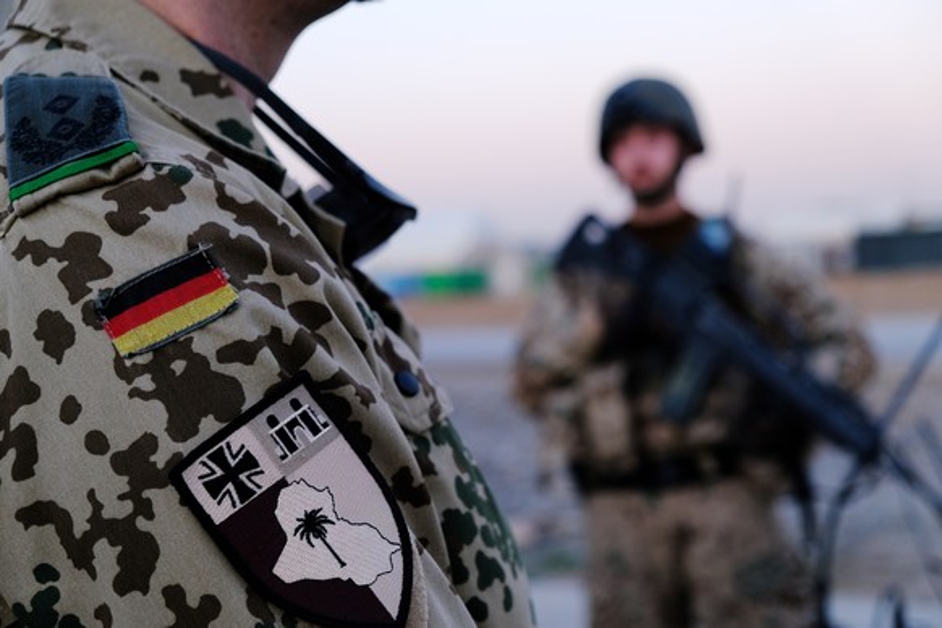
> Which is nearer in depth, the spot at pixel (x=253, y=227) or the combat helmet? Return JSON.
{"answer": "spot at pixel (x=253, y=227)"}
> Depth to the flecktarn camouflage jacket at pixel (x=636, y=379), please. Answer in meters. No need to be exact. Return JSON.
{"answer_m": 4.5}
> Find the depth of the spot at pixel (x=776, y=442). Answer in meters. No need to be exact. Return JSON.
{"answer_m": 4.4}
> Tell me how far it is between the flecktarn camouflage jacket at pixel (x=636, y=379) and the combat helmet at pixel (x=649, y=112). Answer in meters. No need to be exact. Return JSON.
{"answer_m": 0.6}
